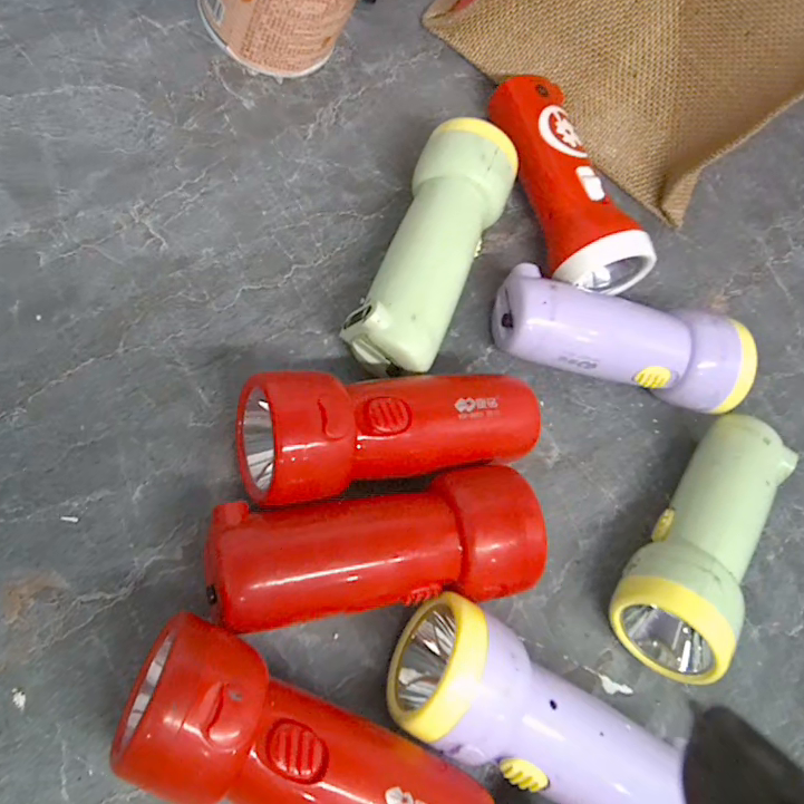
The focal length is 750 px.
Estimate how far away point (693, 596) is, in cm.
28.6
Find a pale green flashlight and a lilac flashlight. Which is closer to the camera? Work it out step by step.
Pale green flashlight: at (394, 330), depth ≈ 29.8 cm
Lilac flashlight: at (684, 352), depth ≈ 34.6 cm
Depths: 29.8 < 34.6
Closer: pale green flashlight
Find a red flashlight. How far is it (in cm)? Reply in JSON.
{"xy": [223, 734], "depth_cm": 21.0}
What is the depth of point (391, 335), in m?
0.30
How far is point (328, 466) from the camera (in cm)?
25.9
